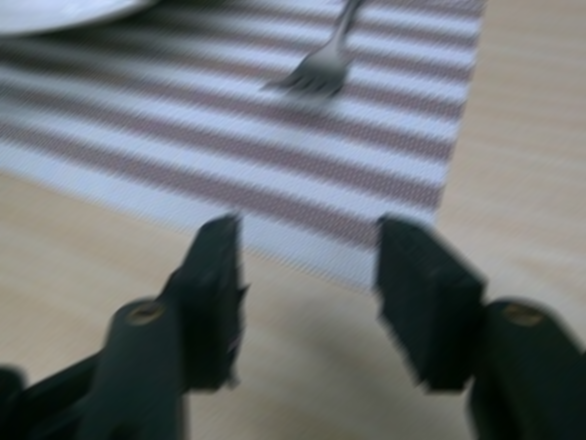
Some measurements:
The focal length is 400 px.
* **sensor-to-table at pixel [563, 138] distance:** 16 cm
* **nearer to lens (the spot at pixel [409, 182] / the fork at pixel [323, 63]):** the spot at pixel [409, 182]
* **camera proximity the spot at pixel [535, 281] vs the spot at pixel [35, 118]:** the spot at pixel [535, 281]
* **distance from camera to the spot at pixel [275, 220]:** 15 cm
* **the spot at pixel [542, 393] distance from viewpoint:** 5 cm
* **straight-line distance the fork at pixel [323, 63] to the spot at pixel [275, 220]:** 9 cm
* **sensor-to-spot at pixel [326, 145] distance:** 17 cm
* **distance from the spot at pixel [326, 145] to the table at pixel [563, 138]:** 9 cm
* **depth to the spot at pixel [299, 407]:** 12 cm
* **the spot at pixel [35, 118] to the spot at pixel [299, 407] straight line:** 18 cm
